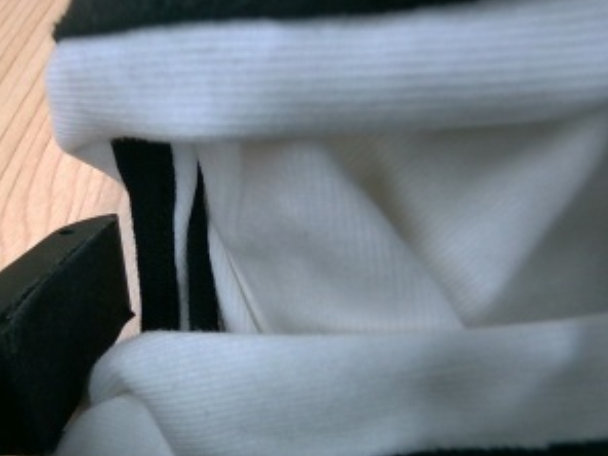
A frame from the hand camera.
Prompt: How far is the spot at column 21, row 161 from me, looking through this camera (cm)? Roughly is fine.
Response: 12 cm.

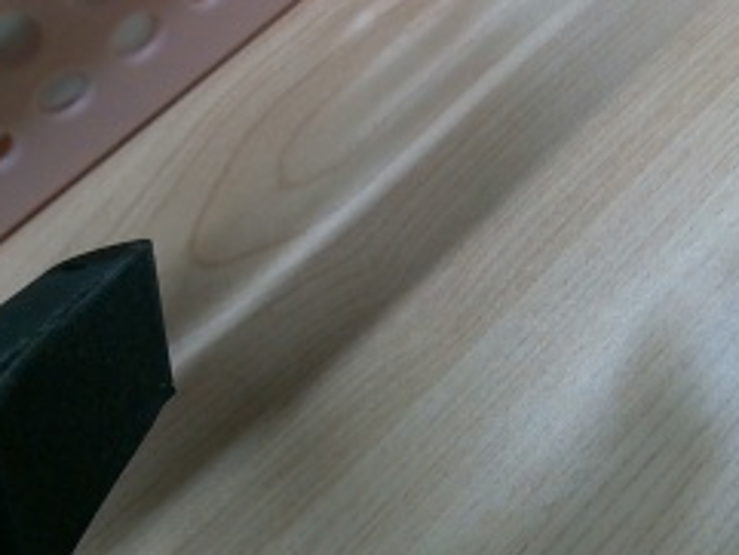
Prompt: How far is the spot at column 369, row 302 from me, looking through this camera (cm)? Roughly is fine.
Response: 12 cm.

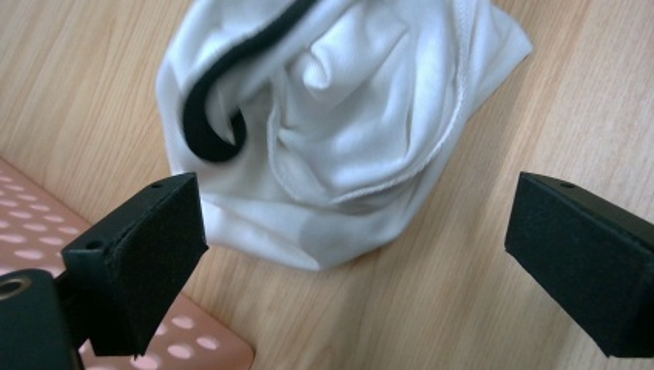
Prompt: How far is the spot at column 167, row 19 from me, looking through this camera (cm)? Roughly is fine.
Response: 21 cm.

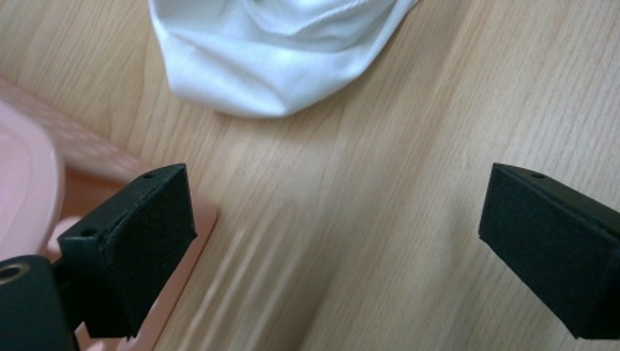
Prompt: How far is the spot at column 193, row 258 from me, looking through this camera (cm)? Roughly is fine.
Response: 14 cm.

